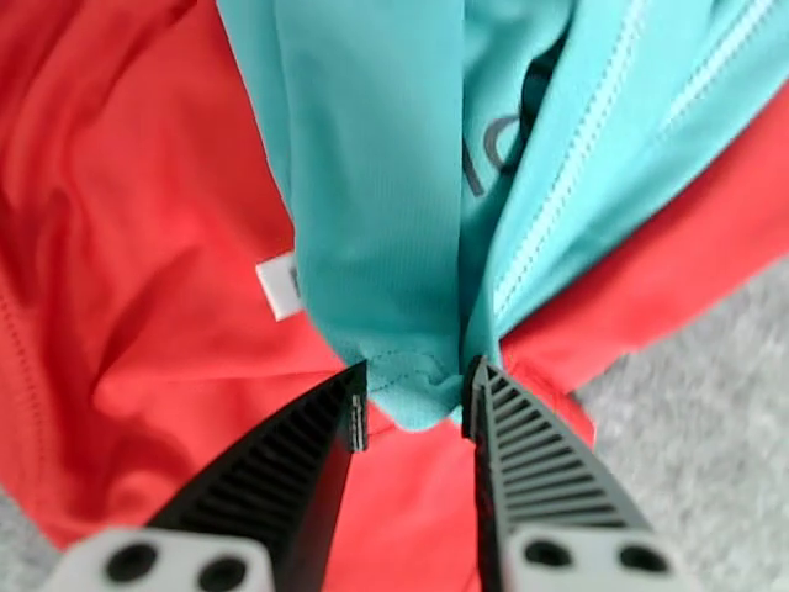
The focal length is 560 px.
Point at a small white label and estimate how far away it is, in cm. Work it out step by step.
Location: (280, 287)
Opposite edges: (272, 258), (290, 316)
Apparent size = sqrt((290 - 272)^2 + (316 - 258)^2) = 61 px
Physical size: about 1.7 cm
Depth = focal length * physical size / apparent size = 560 * 1.7 / 61 = 15.6 cm
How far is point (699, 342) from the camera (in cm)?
16.7
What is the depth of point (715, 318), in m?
0.165
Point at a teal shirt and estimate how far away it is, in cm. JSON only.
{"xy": [382, 185], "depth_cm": 13.1}
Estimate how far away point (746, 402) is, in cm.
17.3
